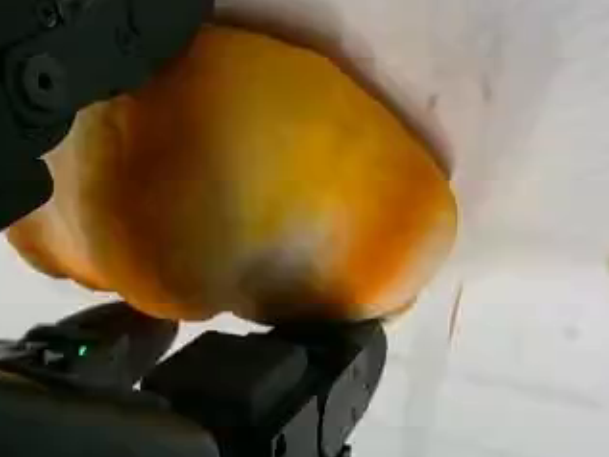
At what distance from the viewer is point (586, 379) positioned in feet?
0.811

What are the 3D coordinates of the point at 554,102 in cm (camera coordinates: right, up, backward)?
(4.6, 2.4, -14.6)

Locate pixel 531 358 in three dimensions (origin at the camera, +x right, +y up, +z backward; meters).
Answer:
(0.071, -0.042, -0.246)

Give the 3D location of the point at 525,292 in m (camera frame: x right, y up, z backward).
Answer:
(0.059, -0.018, -0.211)

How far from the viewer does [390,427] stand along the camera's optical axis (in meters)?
0.350

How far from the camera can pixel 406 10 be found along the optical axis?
0.137 metres

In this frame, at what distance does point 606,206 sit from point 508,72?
0.045 m

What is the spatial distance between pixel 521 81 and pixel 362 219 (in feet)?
0.141

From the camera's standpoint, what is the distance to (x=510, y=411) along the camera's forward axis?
29.1 centimetres

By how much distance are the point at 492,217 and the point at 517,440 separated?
0.165 m

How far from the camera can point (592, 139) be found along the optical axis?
152 mm

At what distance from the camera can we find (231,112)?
0.119 metres

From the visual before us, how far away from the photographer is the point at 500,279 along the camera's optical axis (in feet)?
0.683

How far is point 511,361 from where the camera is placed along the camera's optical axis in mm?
253

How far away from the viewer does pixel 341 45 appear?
0.486 ft
